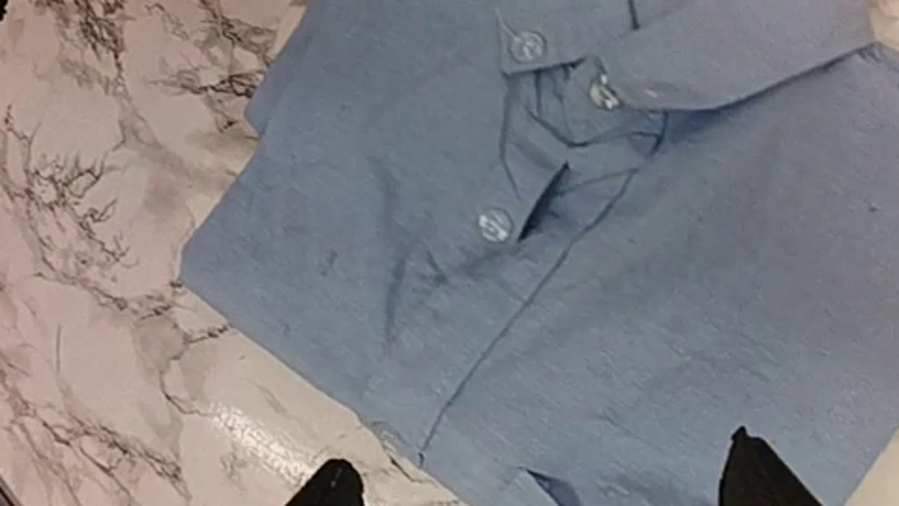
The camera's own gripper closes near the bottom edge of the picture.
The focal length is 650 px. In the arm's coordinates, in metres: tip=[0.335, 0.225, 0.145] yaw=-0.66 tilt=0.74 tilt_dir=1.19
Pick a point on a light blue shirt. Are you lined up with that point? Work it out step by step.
Light blue shirt: pixel (581, 207)
Going straight down, the gripper lands at: (606, 413)
Error right in the image ≈ -0.008 m
Error up in the image ≈ 0.067 m
Image right, in the arm's axes = (cos(yaw), sin(yaw)) = (cos(-0.66), sin(-0.66)) = (0.790, -0.613)
Image up, in the arm's axes = (-sin(yaw), cos(yaw)) = (0.613, 0.790)
Move = error right · image right + error up · image up = -0.008 · (0.790, -0.613) + 0.067 · (0.613, 0.790) = (0.035, 0.058) m
New position = tip + move = (0.335, 0.225) + (0.035, 0.058) = (0.370, 0.283) m
Distance to move = √(0.035² + 0.058²) = 0.068 m
Lined up (within 0.02 m)? 0.068 ≥ 0.02, so no
